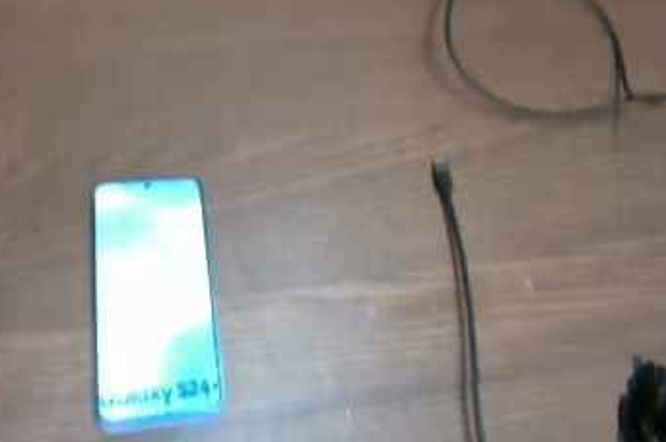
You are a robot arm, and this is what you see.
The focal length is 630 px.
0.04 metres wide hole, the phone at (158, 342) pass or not no
